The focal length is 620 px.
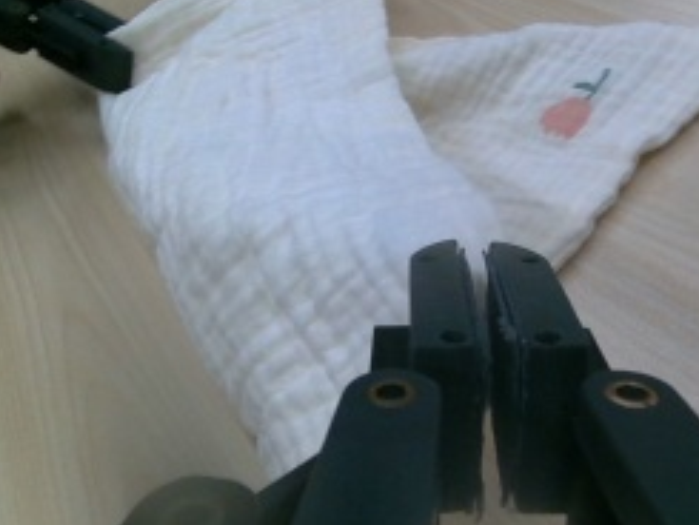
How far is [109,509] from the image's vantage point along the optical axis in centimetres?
18.0

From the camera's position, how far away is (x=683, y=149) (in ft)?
0.554

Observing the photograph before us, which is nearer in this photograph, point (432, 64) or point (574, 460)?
point (574, 460)

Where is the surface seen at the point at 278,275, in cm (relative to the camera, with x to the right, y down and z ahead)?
(-2.0, 0.4, 18.1)

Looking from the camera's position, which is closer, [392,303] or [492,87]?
[392,303]

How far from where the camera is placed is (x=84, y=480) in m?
0.190

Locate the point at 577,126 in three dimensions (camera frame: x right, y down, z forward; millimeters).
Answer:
(72, -43, 187)

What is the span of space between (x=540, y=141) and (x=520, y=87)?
28 millimetres

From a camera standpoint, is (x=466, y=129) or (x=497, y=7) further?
(x=497, y=7)

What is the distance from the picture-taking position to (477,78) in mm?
212

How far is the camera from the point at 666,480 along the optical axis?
5.4 centimetres

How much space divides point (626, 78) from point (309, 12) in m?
0.130

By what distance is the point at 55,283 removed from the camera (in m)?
0.257

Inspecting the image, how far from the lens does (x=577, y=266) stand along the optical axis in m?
0.161

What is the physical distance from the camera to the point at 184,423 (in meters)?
0.186

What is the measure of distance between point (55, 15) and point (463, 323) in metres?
0.271

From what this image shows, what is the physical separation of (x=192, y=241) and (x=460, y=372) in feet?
0.470

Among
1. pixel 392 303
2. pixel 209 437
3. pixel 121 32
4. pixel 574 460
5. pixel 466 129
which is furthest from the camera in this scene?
pixel 121 32

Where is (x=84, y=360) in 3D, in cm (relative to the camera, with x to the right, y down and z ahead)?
(-8.9, 3.3, 22.2)

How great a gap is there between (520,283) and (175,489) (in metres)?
0.056

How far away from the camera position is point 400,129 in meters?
0.207

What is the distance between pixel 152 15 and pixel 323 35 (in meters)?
0.083

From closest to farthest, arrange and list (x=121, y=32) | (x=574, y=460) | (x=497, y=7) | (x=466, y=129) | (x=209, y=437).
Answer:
1. (x=574, y=460)
2. (x=209, y=437)
3. (x=466, y=129)
4. (x=497, y=7)
5. (x=121, y=32)
